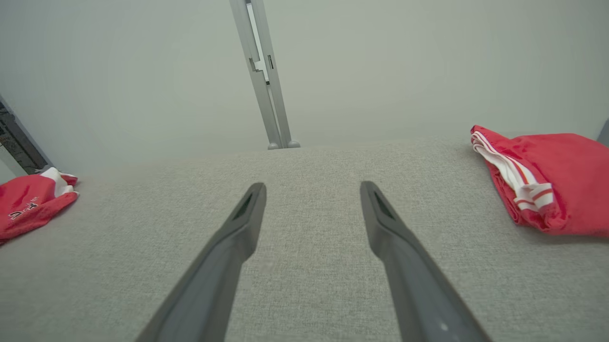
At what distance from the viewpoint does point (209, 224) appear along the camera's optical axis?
0.279 meters

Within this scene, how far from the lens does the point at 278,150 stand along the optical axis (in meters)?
0.443

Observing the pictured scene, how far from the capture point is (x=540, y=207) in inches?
7.48

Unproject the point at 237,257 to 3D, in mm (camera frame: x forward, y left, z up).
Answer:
(76, 22, -28)

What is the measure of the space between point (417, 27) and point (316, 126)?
14.20 inches

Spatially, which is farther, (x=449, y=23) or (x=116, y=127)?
(x=116, y=127)

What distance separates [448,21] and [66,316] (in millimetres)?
827

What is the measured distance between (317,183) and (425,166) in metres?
0.148

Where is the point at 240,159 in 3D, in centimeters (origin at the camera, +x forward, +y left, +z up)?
(42.5, 11.6, 2.0)

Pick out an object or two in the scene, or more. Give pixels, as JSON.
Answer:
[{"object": "folded garment", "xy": [547, 180]}]

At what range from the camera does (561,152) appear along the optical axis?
0.872 feet

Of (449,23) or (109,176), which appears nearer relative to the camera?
(109,176)

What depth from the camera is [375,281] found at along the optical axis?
0.626ft

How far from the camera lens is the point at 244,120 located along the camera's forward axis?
0.758 meters

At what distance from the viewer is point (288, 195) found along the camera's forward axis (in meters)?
0.303

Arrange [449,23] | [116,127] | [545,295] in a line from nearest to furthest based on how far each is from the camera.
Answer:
[545,295] → [449,23] → [116,127]

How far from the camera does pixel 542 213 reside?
18.8cm

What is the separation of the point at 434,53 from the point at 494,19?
0.467ft
